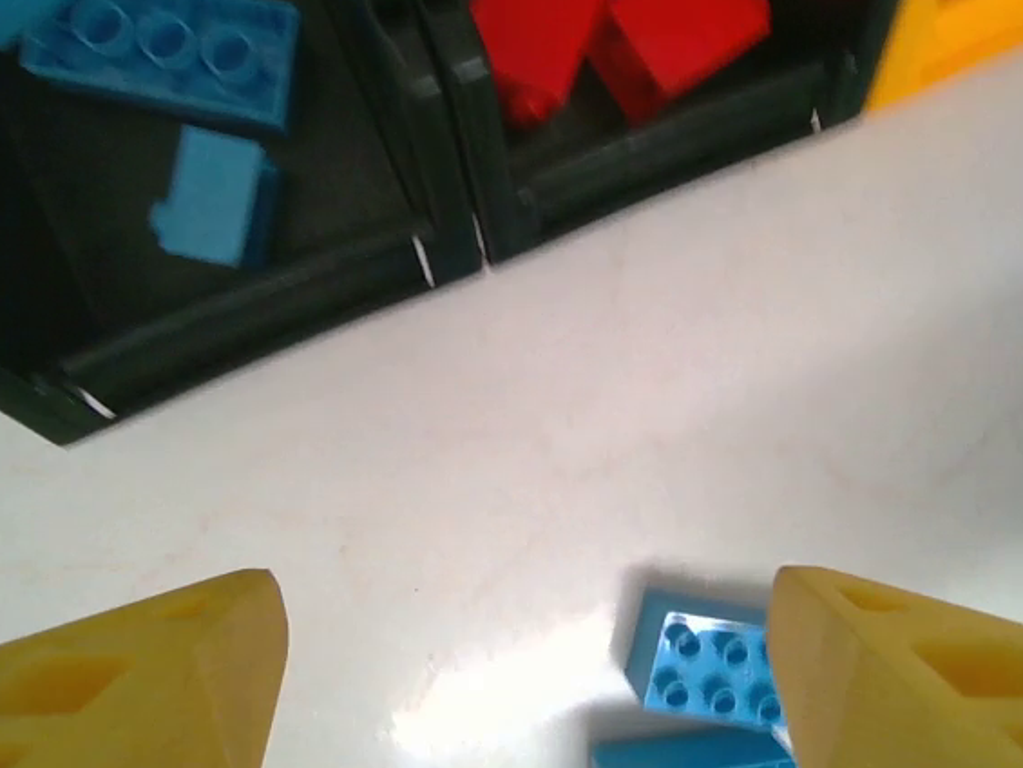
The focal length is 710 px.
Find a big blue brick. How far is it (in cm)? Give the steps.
Position in the image: (699, 663)
Edges: (701, 717), (721, 603)
Size in pixels = sqrt((721 - 701)^2 + (717 - 603)^2) = 116 px
Real size: about 3.6 cm
Depth = focal length * real size / size in pixels = 710 * 3.6 / 116 = 22.0 cm
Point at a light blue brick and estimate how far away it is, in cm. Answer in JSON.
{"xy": [716, 750], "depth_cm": 23.0}
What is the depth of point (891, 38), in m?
0.19
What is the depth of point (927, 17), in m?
0.19
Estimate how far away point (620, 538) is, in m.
0.24
